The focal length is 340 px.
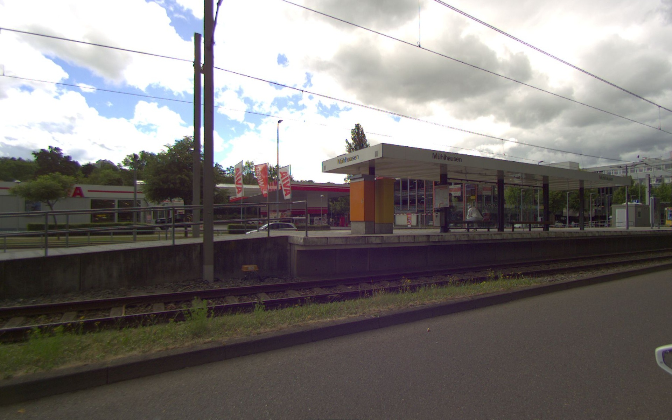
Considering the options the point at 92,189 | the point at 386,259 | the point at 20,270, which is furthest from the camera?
the point at 92,189

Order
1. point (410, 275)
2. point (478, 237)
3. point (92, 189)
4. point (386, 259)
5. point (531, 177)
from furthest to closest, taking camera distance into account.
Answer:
point (92, 189) → point (531, 177) → point (478, 237) → point (386, 259) → point (410, 275)

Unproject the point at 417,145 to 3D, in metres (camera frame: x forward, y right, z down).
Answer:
(11.02, 2.50, -2.08)

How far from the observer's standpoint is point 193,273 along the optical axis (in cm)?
846

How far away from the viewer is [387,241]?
10.1 meters

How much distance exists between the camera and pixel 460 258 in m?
12.6

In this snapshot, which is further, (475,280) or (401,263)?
(401,263)

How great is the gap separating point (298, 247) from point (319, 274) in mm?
965

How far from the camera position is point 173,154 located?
2650 cm

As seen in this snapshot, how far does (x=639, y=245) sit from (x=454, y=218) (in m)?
13.0

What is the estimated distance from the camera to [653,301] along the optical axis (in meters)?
6.03

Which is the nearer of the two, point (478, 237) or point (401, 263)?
point (401, 263)

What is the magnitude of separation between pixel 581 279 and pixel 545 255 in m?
7.70

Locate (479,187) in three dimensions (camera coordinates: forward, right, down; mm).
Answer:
(63985, 26109, -4391)

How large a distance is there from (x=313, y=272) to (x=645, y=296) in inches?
283

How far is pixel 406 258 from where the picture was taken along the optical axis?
11277 mm

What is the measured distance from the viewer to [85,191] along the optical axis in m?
33.4

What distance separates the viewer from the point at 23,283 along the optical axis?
22.7 ft

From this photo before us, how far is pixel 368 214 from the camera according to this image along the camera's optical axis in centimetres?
1205

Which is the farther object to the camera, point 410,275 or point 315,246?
point 410,275

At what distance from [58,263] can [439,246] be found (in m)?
10.6

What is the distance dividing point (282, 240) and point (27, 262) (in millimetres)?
5403

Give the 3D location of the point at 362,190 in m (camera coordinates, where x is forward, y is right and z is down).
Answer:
(11.94, 0.82, -0.72)
